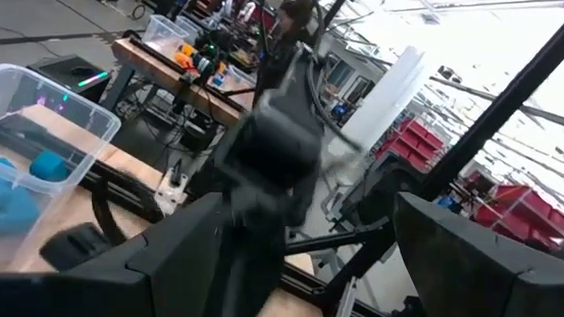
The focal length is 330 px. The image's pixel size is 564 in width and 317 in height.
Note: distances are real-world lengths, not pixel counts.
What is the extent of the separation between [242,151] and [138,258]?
201 mm

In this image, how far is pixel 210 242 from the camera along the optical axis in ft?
0.303

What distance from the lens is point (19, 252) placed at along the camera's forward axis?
1.447 feet

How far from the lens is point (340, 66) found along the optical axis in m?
5.257

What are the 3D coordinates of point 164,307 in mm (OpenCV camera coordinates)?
(-23, 30, 66)

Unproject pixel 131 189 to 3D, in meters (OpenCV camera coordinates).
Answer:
(-0.304, 0.061, 0.663)

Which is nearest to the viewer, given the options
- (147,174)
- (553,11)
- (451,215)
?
(451,215)

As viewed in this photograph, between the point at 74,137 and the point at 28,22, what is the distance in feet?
11.138

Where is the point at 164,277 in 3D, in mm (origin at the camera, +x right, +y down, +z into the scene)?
(-23, 23, 65)

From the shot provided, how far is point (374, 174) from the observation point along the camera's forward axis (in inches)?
87.75

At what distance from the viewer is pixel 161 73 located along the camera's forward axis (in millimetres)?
1536

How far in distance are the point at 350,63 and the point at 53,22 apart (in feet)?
12.901

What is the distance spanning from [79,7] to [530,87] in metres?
5.064

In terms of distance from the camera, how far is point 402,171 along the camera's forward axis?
6.841 ft

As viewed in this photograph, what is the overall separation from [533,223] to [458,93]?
82.67 inches

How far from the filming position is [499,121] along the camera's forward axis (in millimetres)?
604

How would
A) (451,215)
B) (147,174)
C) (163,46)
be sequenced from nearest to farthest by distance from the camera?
1. (451,215)
2. (147,174)
3. (163,46)

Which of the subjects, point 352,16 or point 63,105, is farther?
point 352,16

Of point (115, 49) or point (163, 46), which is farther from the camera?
point (163, 46)

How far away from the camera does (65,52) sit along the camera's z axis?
303.3cm

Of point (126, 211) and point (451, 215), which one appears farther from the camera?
point (126, 211)

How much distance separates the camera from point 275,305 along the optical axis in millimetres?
668

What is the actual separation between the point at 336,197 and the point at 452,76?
3686mm
